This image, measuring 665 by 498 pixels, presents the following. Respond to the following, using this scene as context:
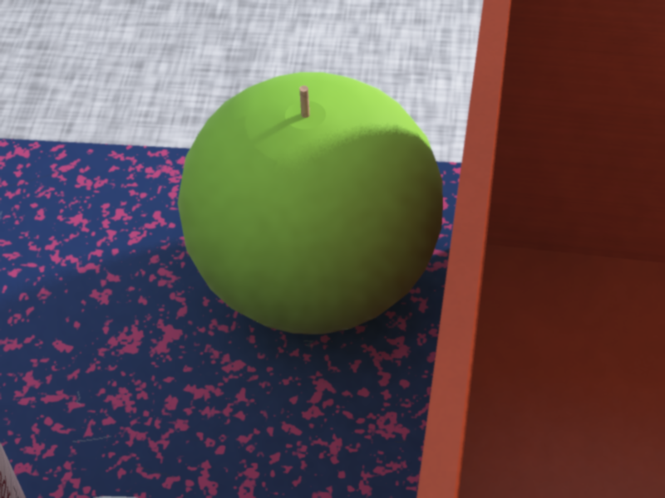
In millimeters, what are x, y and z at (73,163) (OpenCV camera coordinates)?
(-95, -31, 447)

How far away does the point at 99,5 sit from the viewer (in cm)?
153.4

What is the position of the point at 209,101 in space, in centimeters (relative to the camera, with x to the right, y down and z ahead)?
(-14.3, -17.1, 141.5)

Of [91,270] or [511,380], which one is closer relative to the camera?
[511,380]

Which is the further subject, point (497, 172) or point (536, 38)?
point (497, 172)

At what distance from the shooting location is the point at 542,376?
1.239 feet

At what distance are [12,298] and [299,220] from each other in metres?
0.121

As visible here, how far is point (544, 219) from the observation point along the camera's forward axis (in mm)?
398

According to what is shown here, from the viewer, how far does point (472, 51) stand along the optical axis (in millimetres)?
1456

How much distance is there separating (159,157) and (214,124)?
9.0 centimetres

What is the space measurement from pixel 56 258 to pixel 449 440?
0.888 feet

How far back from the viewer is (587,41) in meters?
0.340

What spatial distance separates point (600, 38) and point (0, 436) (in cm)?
21.3

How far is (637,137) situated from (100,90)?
1.139 meters

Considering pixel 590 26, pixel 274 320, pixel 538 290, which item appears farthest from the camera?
pixel 538 290

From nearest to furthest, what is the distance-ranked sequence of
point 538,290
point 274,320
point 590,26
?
1. point 590,26
2. point 274,320
3. point 538,290

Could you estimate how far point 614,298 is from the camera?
1.299 ft

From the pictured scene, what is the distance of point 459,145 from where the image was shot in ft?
4.451

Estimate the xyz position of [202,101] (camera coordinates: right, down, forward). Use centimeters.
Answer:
(-15.1, -17.1, 141.5)

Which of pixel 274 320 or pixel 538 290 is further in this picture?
pixel 538 290

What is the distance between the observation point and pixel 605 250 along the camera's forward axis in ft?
1.328

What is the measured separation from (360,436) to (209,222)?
8.0 centimetres

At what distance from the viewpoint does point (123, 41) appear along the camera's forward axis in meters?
1.487
